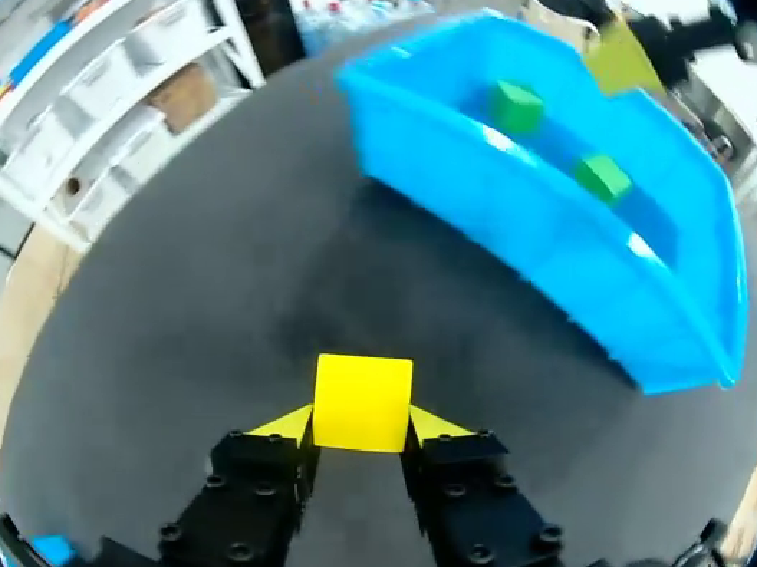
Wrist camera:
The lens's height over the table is 144 mm.
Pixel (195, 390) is 0 mm above the table.
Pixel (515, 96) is 36 mm above the table.
